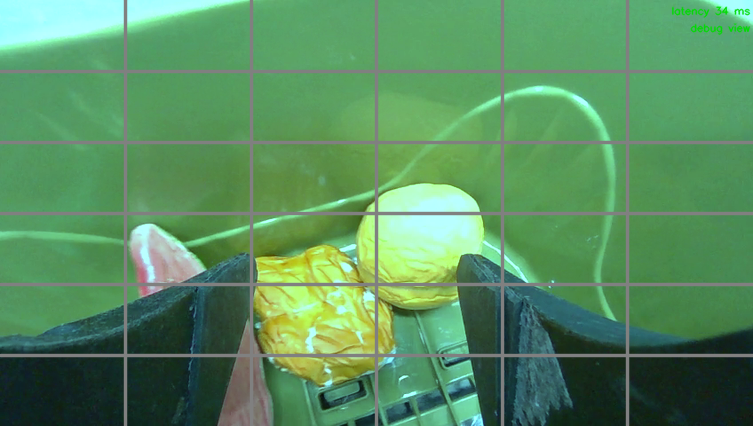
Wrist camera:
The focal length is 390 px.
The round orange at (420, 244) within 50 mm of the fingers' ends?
yes
